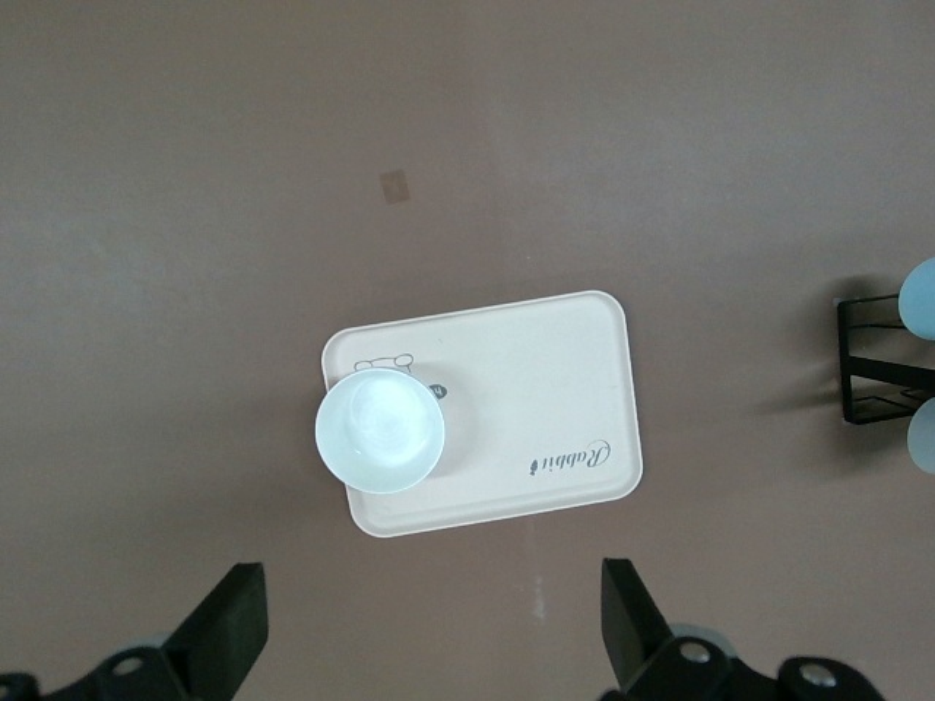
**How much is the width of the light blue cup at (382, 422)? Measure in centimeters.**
Roughly 12.0 centimeters.

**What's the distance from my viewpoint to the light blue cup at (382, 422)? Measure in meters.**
About 0.563 meters.

